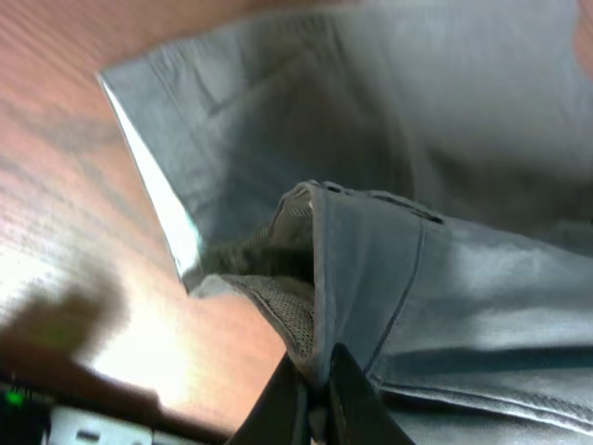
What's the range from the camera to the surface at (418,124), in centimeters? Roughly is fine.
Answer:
39
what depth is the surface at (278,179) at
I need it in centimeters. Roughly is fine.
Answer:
35
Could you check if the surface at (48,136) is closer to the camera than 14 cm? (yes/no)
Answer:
No
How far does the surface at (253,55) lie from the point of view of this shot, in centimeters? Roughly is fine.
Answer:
33
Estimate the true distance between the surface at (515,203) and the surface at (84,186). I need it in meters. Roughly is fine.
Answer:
0.42
